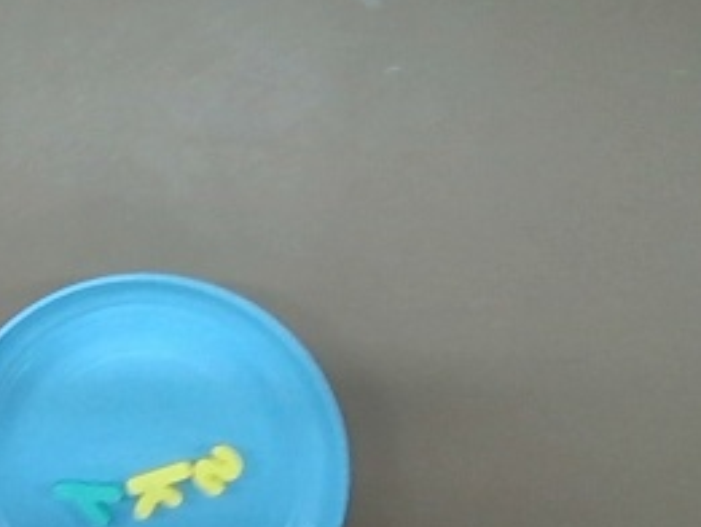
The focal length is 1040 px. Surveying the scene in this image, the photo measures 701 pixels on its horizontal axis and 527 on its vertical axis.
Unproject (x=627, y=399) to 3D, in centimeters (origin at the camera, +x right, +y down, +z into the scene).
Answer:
(13.6, 6.9, 54.8)

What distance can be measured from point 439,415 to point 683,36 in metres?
0.213

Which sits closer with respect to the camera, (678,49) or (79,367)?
(79,367)

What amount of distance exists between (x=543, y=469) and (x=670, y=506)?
0.068 meters

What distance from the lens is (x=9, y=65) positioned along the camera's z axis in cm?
49.0

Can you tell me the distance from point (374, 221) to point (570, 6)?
13.5 centimetres

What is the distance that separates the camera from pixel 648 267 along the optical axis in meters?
0.546

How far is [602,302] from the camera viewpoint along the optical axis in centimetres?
54.4

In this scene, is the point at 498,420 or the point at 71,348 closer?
the point at 71,348

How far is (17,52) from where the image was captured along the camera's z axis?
1.608 ft

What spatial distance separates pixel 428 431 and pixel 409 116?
0.154 metres

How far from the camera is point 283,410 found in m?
0.510

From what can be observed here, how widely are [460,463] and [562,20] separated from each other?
0.219 metres

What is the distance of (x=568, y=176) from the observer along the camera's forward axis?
0.537 metres

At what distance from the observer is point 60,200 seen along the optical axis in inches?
19.55

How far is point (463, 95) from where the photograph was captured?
52.7cm

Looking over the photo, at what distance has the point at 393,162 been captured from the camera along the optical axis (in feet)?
1.715

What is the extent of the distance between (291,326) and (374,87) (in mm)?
121

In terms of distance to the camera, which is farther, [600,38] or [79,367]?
[600,38]

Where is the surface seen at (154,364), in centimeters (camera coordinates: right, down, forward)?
(-9.6, 4.9, 50.2)

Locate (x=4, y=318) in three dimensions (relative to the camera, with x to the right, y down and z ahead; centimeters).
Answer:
(-17.0, 2.6, 49.4)
